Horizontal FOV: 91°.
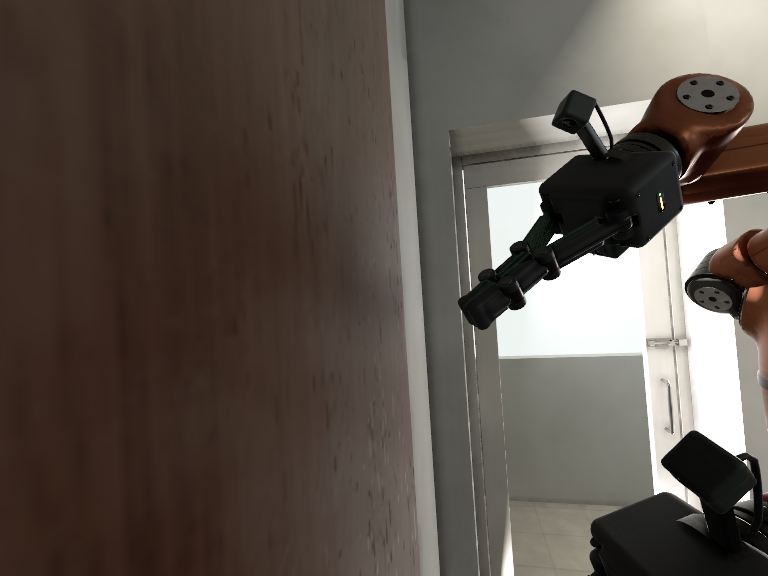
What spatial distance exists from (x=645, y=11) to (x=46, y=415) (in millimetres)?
1701

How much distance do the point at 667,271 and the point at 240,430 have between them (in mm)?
1704

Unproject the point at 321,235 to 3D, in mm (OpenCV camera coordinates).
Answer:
(-27, -23, 165)

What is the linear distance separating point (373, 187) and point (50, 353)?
0.183 metres

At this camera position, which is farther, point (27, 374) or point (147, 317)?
point (147, 317)

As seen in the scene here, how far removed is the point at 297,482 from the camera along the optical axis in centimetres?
13.6

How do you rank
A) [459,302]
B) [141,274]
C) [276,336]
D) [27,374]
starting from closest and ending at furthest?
[27,374], [141,274], [276,336], [459,302]

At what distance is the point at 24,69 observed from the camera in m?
0.068

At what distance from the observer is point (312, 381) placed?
0.150m

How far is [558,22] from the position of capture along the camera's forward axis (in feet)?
4.120

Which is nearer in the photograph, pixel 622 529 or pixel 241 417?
pixel 241 417

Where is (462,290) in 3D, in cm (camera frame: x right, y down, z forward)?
(32.4, 1.0, 156.0)

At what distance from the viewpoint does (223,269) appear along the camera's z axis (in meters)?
0.110

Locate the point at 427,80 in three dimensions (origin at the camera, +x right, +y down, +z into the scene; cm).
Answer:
(15.5, -74.0, 134.6)

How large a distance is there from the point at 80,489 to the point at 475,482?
5.577ft

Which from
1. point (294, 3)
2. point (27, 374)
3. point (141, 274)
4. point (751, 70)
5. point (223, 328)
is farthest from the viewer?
point (751, 70)

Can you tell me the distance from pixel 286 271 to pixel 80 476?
0.082m

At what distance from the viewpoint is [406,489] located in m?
0.246

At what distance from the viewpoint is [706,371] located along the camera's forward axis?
1.282 metres

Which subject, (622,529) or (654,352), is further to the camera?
(654,352)

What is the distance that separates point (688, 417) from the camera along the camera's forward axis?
1.378 metres

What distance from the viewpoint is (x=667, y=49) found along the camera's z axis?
118.5 cm

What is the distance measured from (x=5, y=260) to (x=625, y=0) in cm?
169.5
